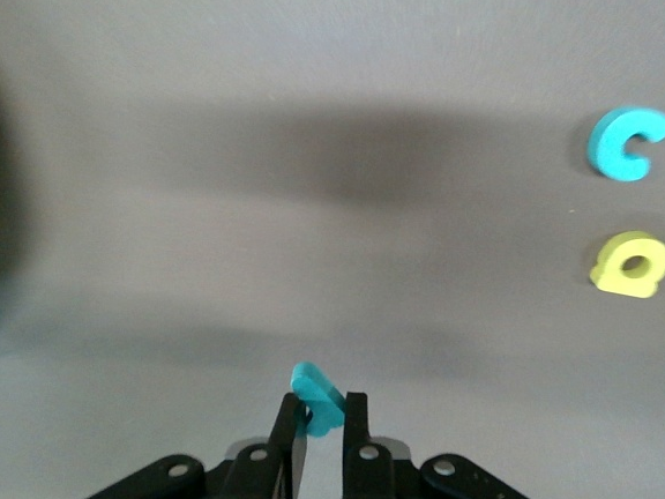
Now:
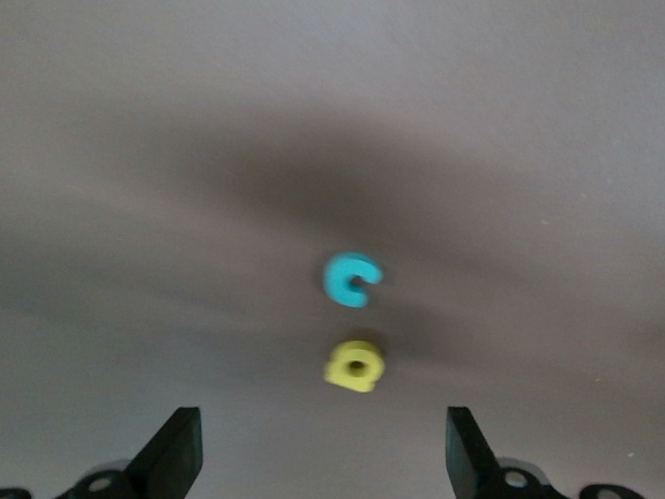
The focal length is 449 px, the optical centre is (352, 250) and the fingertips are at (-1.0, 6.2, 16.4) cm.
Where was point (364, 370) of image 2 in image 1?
[645, 267]
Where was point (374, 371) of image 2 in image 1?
[658, 266]
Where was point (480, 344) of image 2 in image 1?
out of view
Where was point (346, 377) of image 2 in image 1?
[625, 280]
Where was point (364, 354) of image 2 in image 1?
[644, 244]
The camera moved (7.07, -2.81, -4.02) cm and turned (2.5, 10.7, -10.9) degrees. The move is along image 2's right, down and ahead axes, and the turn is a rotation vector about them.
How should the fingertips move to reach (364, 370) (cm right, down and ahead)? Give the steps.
Match in image 1: (645, 267)
Lens distortion: small
With the camera's turn undone = (645, 267) rotated by (-2.5, -10.7, 10.9) degrees = (530, 327)
Shift in x = 530 - 364 = 166 px
Pixels from centre = 530 - 352 = 178 px
Depth = (focal length * move right - pixels from centre * move ahead) / shift = (449 * 7.07 - 178 * (-4.02)) / 166 = (3174.43 - (-715.56)) / 166 = 3889.99 / 166 = 23.4 cm
Right of the camera = (x - centre x) * depth / focal length = (364 - 352) * 23.4 / 449 = 0.6 cm
Down from the camera = (y - centre y) * depth / focal length = (370 - 250) * 23.4 / 449 = 6.3 cm
Offset = (right, down, depth) - fingertips = (0.6, 6.3, 23.4) - (-1.0, 6.2, 16.4) = (1.6, 0.1, 7.0) cm
Between the fingers? no
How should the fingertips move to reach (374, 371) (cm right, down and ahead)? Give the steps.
Match in image 1: (658, 266)
Lens distortion: small
With the camera's turn undone = (658, 266) rotated by (-2.5, -10.7, 10.9) degrees = (540, 328)
Shift in x = 540 - 374 = 166 px
Pixels from centre = 540 - 352 = 188 px
Depth = (focal length * move right - pixels from centre * move ahead) / shift = (449 * 7.07 - 188 * (-4.02)) / 166 = (3174.43 - (-755.76)) / 166 = 3930.19 / 166 = 23.7 cm
Right of the camera = (x - centre x) * depth / focal length = (374 - 352) * 23.7 / 449 = 1.2 cm
Down from the camera = (y - centre y) * depth / focal length = (371 - 250) * 23.7 / 449 = 6.4 cm
Offset = (right, down, depth) - fingertips = (1.2, 6.4, 23.7) - (-1.0, 6.2, 16.4) = (2.2, 0.2, 7.3) cm
Between the fingers? no
